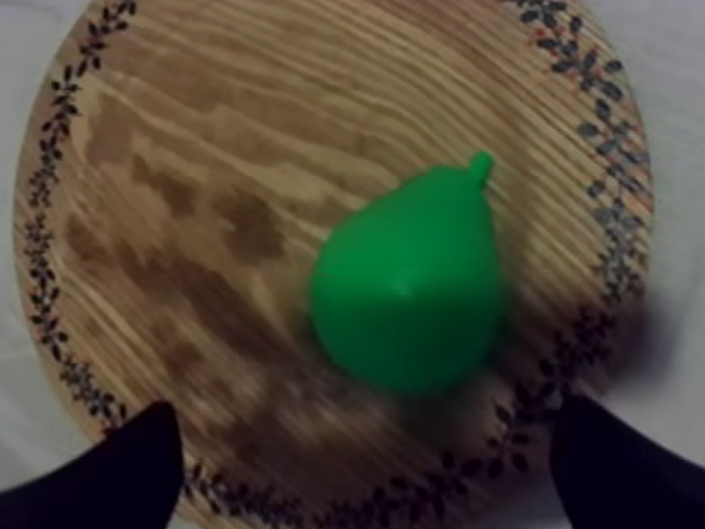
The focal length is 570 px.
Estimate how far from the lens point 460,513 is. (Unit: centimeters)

I'd estimate 24.3 centimeters.

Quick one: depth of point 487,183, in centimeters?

Looks like 23.4 centimeters.

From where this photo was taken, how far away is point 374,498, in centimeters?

Its depth is about 25.6 centimeters.

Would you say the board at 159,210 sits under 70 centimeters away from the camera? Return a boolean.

True

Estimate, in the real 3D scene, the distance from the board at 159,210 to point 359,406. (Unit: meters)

roughly 0.141 meters

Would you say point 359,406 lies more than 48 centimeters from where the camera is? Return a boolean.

False

